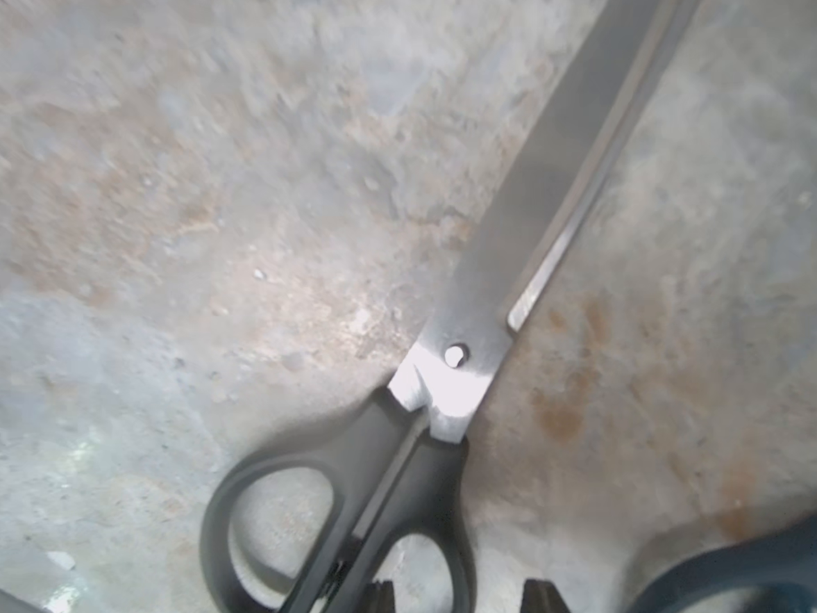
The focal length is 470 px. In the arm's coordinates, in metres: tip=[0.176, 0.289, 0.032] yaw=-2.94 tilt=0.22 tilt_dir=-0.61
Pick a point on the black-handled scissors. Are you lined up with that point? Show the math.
Black-handled scissors: at (391, 474)
Where the gripper would land: (475, 534)
Gap right in the image ≈ -0.018 m
Gap up in the image ≈ 0.015 m
Image right, in the arm's axes = (cos(yaw), sin(yaw)) = (cos(-2.94), sin(-2.94)) = (-0.980, -0.200)
Image up, in the arm's axes = (-sin(yaw), cos(yaw)) = (0.200, -0.980)
Move = gap right × image right + gap up × image up = -0.018 × (-0.980, -0.200) + 0.015 × (0.200, -0.980) = (0.021, -0.011) m
Target = tip + move = (0.176, 0.289) + (0.021, -0.011) = (0.197, 0.278) m
Length of the move = √(0.021² + (-0.011)²) = 0.024 m
Lined up (within 0.02 m)? 0.024 ≥ 0.02, so no
